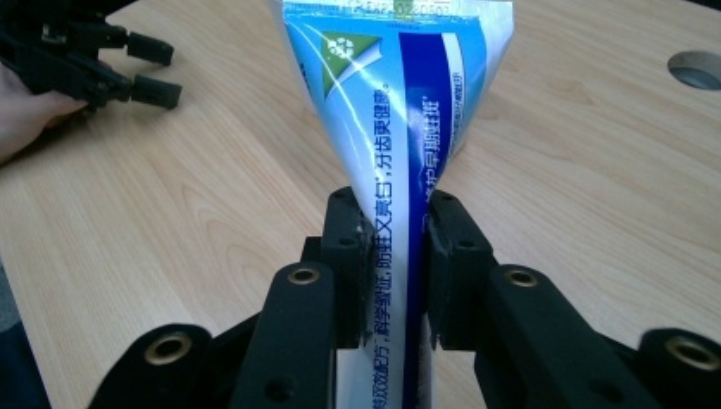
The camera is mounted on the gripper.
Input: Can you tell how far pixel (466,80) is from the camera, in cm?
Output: 8.8 centimeters
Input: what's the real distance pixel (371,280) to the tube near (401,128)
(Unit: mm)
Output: 36 millimeters
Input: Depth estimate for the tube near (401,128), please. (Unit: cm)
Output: 8.6 centimeters
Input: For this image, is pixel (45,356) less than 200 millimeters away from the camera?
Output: No
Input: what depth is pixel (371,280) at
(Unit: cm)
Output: 8.9 centimeters
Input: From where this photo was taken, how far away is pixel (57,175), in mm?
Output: 329 millimeters
